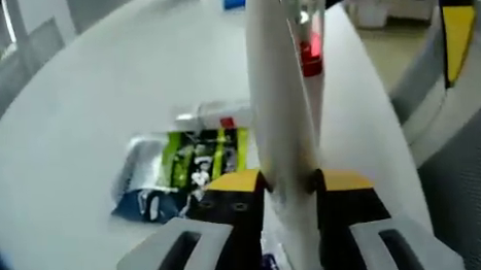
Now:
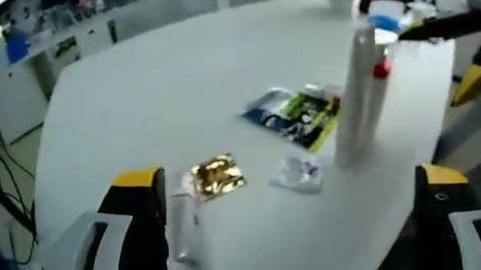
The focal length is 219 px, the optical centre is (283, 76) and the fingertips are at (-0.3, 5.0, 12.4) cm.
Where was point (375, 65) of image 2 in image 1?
[300, 41]
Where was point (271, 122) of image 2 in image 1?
[155, 208]
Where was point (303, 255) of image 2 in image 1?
out of view
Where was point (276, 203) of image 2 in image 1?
out of view
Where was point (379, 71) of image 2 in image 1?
[307, 50]
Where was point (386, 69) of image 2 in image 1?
[315, 48]
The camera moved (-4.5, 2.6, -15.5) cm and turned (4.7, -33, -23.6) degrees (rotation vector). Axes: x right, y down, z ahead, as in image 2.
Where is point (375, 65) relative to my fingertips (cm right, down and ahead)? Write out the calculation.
In image 1: (300, 41)
Lens distortion: too large to triangulate
Depth by eye ≈ 24.2 cm
Right of the camera ≈ 10.9 cm
Down from the camera ≈ -1.3 cm
From the fingertips = (right, down, depth) − fingertips = (10.9, -1.3, 24.2) − (-0.3, 5.0, 12.4) = (11.2, -6.3, 11.8) cm
Is that point where the fingertips would close? no
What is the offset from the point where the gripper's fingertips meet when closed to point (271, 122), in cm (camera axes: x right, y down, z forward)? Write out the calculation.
In image 1: (155, 208)
Lens distortion: too large to triangulate
Depth by eye ≈ 35.5 cm
Right of the camera = (x − centre x) × depth / focal length = (271 − 283) × 35.5 / 219 = -1.9 cm
Down from the camera = (y − centre y) × depth / focal length = (122 − 76) × 35.5 / 219 = 7.5 cm
From the fingertips = (right, down, depth) − fingertips = (-1.9, 7.5, 35.5) − (-0.3, 5.0, 12.4) = (-1.6, 2.5, 23.1) cm
Is that point where the fingertips would close? no
